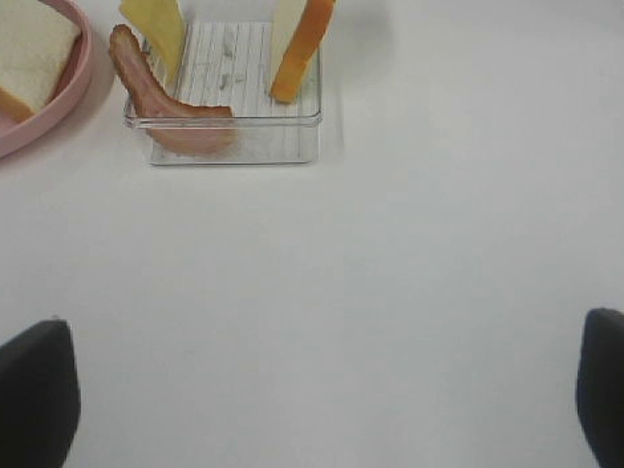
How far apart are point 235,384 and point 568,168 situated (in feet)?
0.91

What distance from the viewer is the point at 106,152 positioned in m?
0.49

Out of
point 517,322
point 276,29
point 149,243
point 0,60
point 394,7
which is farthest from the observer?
point 394,7

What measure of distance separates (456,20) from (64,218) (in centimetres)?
36.7

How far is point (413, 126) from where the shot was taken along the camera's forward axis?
49.9 cm

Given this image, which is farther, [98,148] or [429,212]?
[98,148]

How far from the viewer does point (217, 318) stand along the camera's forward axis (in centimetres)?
40.2

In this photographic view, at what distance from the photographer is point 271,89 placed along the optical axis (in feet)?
1.65

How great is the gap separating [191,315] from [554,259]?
9.02 inches

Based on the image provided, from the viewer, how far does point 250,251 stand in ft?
1.42

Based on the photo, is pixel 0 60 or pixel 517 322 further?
pixel 0 60

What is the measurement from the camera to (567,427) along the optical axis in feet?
1.18

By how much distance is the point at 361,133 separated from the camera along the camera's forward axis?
1.624 ft

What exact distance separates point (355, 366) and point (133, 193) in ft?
0.65

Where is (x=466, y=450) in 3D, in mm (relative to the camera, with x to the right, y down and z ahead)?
(80, 111, 353)

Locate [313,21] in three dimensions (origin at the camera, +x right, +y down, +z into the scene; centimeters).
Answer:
(0.1, -14.5, 44.7)

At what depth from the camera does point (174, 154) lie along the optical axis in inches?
18.69

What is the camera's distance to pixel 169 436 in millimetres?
361

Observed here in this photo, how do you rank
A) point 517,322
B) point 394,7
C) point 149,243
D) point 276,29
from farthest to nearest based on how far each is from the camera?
point 394,7 > point 276,29 > point 149,243 > point 517,322

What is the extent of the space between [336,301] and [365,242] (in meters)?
0.05

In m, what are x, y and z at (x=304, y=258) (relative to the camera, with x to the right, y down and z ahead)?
(-0.005, 0.016, 0.428)

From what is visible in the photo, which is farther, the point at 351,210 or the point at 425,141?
the point at 425,141

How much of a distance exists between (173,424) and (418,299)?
0.16 metres
